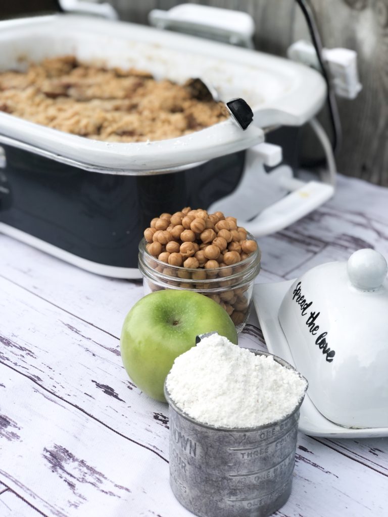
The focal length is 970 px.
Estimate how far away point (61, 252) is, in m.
0.841
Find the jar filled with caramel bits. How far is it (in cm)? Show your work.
Location: (201, 258)
Edges: (144, 233), (253, 283)
Apparent span = √((253 - 144)² + (283 - 233)²) = 120 px
Actual span ≈ 8.7 cm
Depth = focal length × actual span / apparent span = 970 × 8.7 / 120 = 70.3 cm
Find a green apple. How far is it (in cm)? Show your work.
Location: (166, 334)
Edges: (125, 368), (210, 299)
Apparent span = √((210 - 125)² + (368 - 299)²) = 109 px
Actual span ≈ 7.3 cm
Depth = focal length × actual span / apparent span = 970 × 7.3 / 109 = 65.0 cm
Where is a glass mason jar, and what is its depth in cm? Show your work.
Location: (206, 281)
Edges: (138, 267), (252, 291)
Apparent span = √((252 - 138)² + (291 - 267)²) = 116 px
Actual span ≈ 8.4 cm
Depth = focal length × actual span / apparent span = 970 × 8.4 / 116 = 70.2 cm
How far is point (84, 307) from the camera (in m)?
0.786
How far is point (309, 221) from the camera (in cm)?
94.1
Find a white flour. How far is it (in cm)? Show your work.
Location: (233, 385)
Edges: (168, 374), (301, 397)
Apparent span = √((301 - 168)² + (397 - 374)²) = 135 px
Actual span ≈ 7.9 cm
Depth = focal length × actual span / apparent span = 970 × 7.9 / 135 = 56.8 cm
